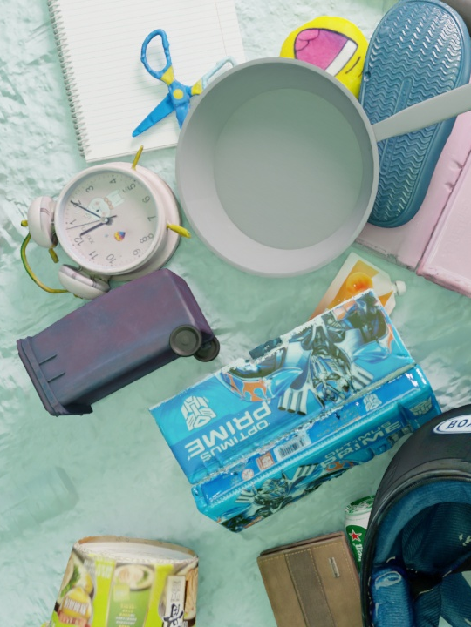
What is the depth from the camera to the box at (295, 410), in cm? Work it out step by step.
Edge pixels: (185, 475), (408, 350)
Physical span parallel to the image plane ≈ 24.0 cm
Span in pixels = √((408 - 185)² + (475 - 350)²) = 256 px
Focal length ≈ 800 px
Depth = focal length · physical span / span in pixels = 800 · 24.0 / 256 = 75.0 cm
